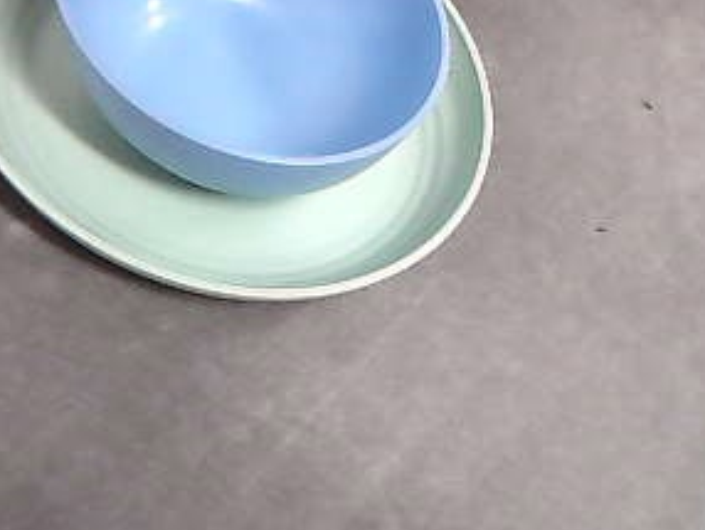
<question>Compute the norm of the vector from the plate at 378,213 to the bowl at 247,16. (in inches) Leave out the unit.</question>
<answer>3.8</answer>
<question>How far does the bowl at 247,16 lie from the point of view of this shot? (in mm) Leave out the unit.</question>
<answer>458</answer>
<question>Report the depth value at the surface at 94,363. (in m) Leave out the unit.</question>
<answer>0.371</answer>
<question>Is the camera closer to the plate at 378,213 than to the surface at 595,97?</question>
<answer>yep</answer>
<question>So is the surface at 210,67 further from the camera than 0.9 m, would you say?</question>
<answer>nope</answer>
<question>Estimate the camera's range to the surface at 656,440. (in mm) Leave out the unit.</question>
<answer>421</answer>
